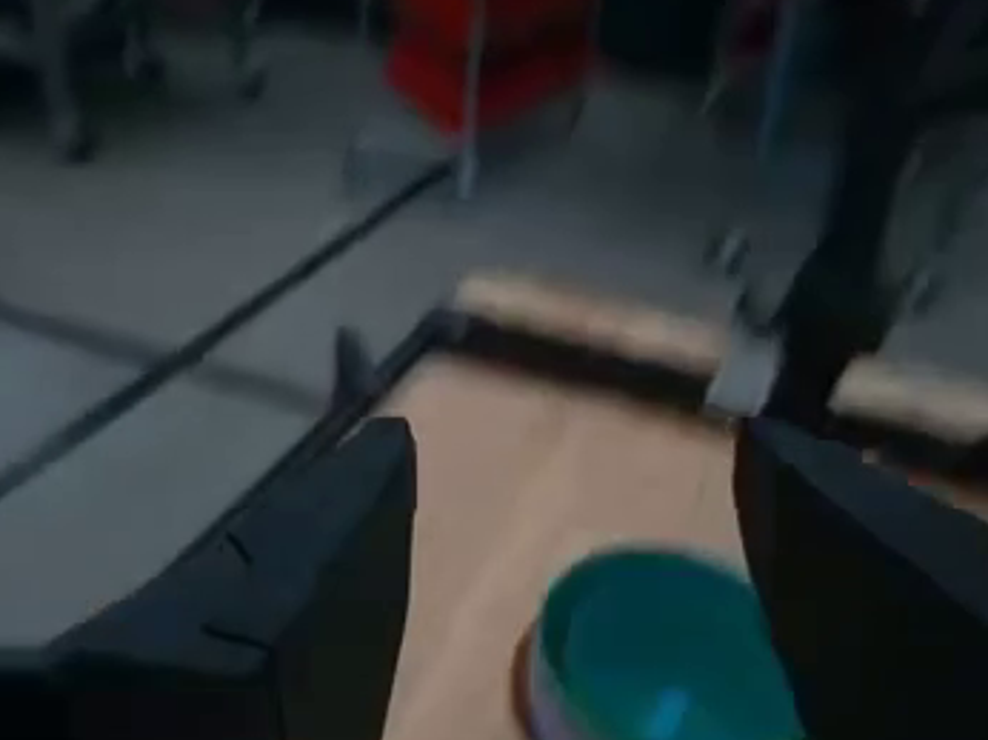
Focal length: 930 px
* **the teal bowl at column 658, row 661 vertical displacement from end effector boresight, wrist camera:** 30.7 cm down
